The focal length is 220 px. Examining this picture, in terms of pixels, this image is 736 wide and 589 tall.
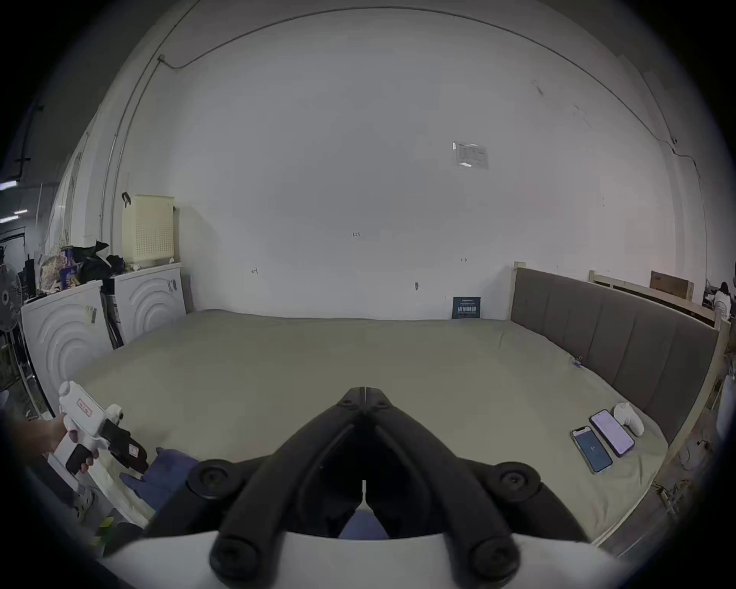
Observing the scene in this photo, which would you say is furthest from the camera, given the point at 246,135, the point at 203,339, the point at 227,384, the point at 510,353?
the point at 246,135

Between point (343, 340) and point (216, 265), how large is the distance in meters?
1.043

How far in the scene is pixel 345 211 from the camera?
111.6 cm

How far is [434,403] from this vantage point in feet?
1.632

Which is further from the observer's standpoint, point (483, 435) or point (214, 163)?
point (214, 163)

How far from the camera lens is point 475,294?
1.164 m

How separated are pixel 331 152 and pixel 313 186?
230 millimetres

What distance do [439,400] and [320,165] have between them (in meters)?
1.231

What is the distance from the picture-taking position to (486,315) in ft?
3.875

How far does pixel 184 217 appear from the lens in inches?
45.93

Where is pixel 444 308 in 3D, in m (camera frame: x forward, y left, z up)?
(1.190, -0.437, -0.075)

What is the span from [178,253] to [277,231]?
36.46 inches

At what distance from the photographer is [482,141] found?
972mm

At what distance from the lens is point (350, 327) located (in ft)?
3.453

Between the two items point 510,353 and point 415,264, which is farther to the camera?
point 415,264

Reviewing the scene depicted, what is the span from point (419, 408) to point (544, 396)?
365 mm

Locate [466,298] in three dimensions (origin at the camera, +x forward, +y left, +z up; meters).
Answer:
(1.173, -0.566, -0.020)

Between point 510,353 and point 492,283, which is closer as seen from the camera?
point 510,353

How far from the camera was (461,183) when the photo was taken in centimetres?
104.6

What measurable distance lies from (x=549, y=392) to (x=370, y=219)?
3.571ft

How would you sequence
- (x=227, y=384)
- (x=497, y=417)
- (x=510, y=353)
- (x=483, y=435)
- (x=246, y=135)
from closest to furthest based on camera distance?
1. (x=483, y=435)
2. (x=497, y=417)
3. (x=227, y=384)
4. (x=510, y=353)
5. (x=246, y=135)

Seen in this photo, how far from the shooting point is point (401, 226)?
44.02 inches

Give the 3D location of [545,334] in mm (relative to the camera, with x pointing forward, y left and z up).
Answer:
(740, -780, -172)
